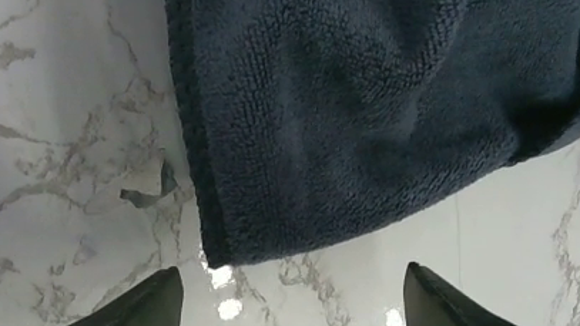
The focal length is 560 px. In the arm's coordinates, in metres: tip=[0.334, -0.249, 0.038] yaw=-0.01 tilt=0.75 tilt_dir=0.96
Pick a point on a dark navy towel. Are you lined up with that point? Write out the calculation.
Dark navy towel: pixel (384, 29)
Where the gripper would land if lowered vertically: (248, 249)
Error right in the picture ≈ 0.012 m
Error up in the picture ≈ 0.063 m
Picture right, in the arm's axes = (cos(yaw), sin(yaw)) = (cos(-0.01), sin(-0.01)) = (1.000, -0.010)
Picture up, in the arm's axes = (-sin(yaw), cos(yaw)) = (0.010, 1.000)
Move = error right × picture right + error up × picture up = 0.012 × (1.000, -0.010) + 0.063 × (0.010, 1.000) = (0.013, 0.063) m
Target = tip + move = (0.334, -0.249) + (0.013, 0.063) = (0.347, -0.186) m
Distance to move = √(0.013² + 0.063²) = 0.064 m
Lined up (within 0.02 m)? 0.064 ≥ 0.02, so no
